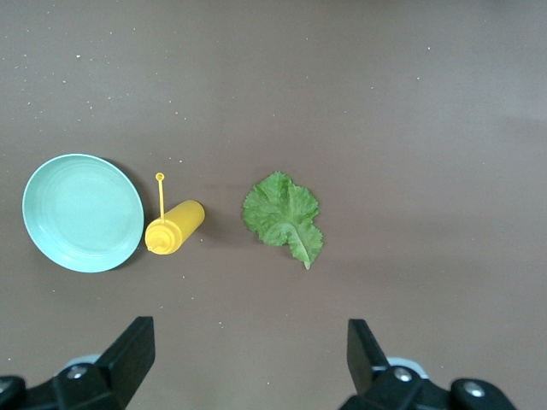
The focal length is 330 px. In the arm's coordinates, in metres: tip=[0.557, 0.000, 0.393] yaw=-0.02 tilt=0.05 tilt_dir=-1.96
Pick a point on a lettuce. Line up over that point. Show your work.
Lettuce: pixel (279, 208)
Where the gripper would land: (270, 204)
Gap right in the picture ≈ 0.014 m
Gap up in the picture ≈ -0.007 m
Picture right, in the arm's axes = (cos(yaw), sin(yaw)) = (cos(-0.02), sin(-0.02)) = (1.000, -0.020)
Picture up, in the arm's axes = (-sin(yaw), cos(yaw)) = (0.020, 1.000)
Move = gap right * picture right + gap up * picture up = 0.014 * (1.000, -0.020) + (-0.007) * (0.020, 1.000) = (0.014, -0.007) m
Goal = tip + move = (0.557, 0.000) + (0.014, -0.007) = (0.571, -0.007) m
Length of the move = sqrt(0.014^2 + (-0.007)^2) = 0.016 m
Lined up before the move (within 0.02 m)? 0.016 < 0.02, so yes
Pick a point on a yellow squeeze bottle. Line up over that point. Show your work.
Yellow squeeze bottle: pixel (167, 232)
Where the gripper would land: (270, 204)
Gap right in the picture ≈ -0.126 m
Gap up in the picture ≈ -0.012 m
Picture right, in the arm's axes = (cos(yaw), sin(yaw)) = (cos(-0.02), sin(-0.02)) = (1.000, -0.020)
Picture up, in the arm's axes = (-sin(yaw), cos(yaw)) = (0.020, 1.000)
Move = gap right * picture right + gap up * picture up = -0.126 * (1.000, -0.020) + (-0.012) * (0.020, 1.000) = (-0.126, -0.009) m
Goal = tip + move = (0.557, 0.000) + (-0.126, -0.009) = (0.431, -0.009) m
Length of the move = sqrt((-0.126)^2 + (-0.009)^2) = 0.126 m
Lined up before the move (within 0.02 m)? 0.126 >= 0.02, so no
